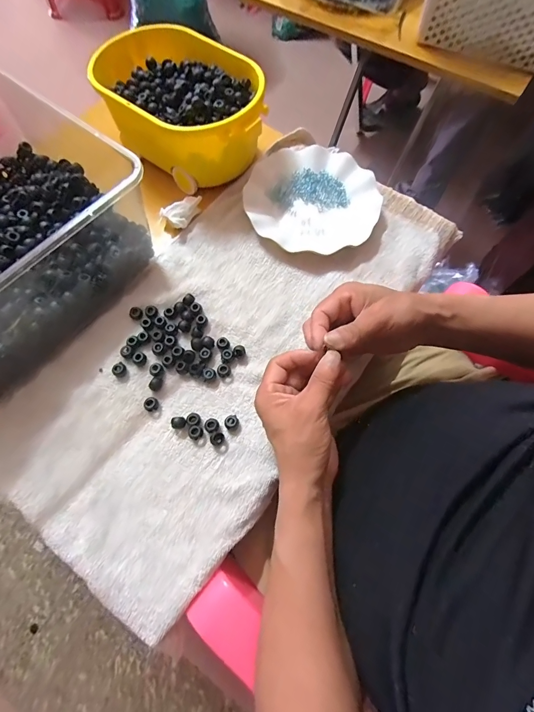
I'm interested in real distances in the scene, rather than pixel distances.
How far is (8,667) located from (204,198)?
999mm

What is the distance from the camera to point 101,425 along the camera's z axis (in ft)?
1.217

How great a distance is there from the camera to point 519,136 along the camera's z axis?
79.9cm

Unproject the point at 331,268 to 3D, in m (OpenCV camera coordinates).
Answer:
(0.083, -0.113, 0.437)

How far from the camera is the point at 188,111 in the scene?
0.423 m

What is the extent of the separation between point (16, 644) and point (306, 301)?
3.151ft

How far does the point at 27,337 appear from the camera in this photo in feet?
1.138

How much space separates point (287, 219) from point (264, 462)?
329 mm

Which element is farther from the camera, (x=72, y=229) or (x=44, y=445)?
(x=44, y=445)

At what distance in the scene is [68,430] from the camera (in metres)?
0.368

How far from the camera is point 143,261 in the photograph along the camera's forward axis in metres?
0.410

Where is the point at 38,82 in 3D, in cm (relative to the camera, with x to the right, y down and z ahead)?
(-116.7, -139.7, 172.8)

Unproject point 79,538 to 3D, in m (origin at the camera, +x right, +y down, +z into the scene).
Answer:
(-0.182, 0.177, 0.328)

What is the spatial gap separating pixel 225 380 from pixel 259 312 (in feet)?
0.316

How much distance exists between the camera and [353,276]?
43.1 cm

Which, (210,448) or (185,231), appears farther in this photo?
(185,231)

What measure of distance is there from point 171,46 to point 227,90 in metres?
0.125

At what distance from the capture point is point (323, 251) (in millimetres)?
444

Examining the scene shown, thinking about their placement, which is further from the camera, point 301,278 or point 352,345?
point 301,278

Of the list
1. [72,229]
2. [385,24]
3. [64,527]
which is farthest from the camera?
[385,24]

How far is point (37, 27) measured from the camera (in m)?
1.590

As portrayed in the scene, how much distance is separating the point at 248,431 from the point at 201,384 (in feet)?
0.251

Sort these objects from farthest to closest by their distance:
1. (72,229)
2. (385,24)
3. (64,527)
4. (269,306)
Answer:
(385,24) > (269,306) > (64,527) > (72,229)
